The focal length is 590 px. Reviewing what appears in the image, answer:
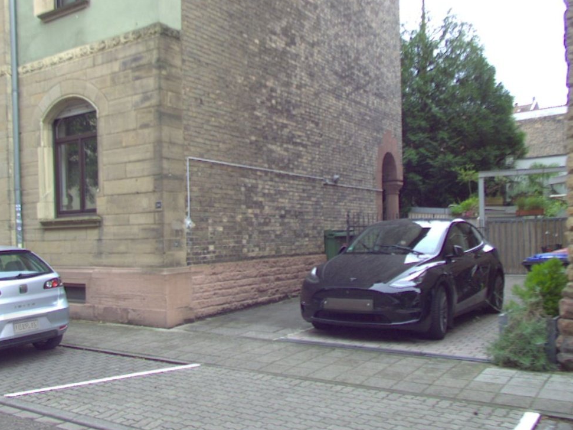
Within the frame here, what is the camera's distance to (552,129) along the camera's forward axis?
54.6 metres

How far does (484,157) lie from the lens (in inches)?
995

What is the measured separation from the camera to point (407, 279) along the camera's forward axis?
7641 mm

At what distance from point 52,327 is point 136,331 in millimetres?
1634

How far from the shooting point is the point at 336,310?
303 inches

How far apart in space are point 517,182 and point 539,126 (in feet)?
106

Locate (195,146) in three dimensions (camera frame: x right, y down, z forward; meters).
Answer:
(-1.50, -1.08, 9.62)

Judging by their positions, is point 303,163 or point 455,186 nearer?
point 303,163

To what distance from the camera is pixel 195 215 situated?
31.3 ft

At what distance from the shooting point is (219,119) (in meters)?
10.3

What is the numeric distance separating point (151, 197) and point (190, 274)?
1.34 m

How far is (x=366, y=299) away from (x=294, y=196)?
202 inches

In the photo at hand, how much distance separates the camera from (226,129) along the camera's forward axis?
10387 mm

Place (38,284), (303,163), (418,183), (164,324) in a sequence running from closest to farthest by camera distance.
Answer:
(38,284) → (164,324) → (303,163) → (418,183)

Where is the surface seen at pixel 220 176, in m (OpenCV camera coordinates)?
(-1.16, -0.65, 10.17)

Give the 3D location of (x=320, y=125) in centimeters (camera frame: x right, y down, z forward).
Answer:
(73, -195, 1349)

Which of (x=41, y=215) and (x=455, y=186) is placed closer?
(x=41, y=215)

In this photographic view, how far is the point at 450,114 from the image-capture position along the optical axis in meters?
25.2

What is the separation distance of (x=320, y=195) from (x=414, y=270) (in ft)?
19.0

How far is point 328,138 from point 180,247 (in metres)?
6.86

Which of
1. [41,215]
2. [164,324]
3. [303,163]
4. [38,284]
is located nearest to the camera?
[38,284]

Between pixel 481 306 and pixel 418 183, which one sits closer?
pixel 481 306

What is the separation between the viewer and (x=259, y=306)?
11.0 metres
